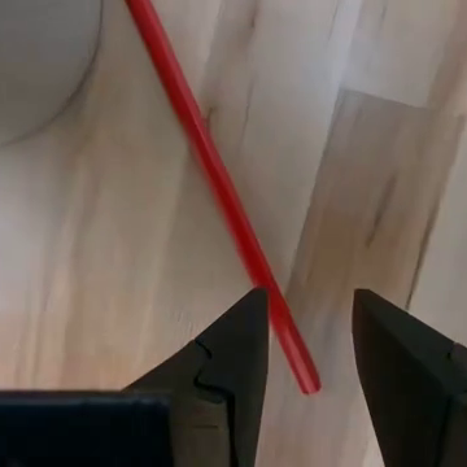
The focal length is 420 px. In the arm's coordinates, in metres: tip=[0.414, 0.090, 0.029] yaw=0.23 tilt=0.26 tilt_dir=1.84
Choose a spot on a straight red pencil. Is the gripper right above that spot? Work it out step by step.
Straight red pencil: pixel (304, 374)
Where the gripper would land: (310, 282)
Offset right in the picture ≈ -0.003 m
Offset up in the picture ≈ -0.033 m
Picture right, in the arm's axes = (cos(yaw), sin(yaw)) = (cos(0.23), sin(0.23)) = (0.974, 0.228)
Picture up, in the arm's axes = (-sin(yaw), cos(yaw)) = (-0.228, 0.974)
Move = offset right × picture right + offset up × picture up = -0.003 × (0.974, 0.228) + (-0.033) × (-0.228, 0.974) = (0.005, -0.033) m
Target = tip + move = (0.414, 0.090) + (0.005, -0.033) = (0.419, 0.057) m
Length of the move = √(0.005² + (-0.033)²) = 0.033 m
Lined up (within 0.02 m)? 0.033 ≥ 0.02, so no
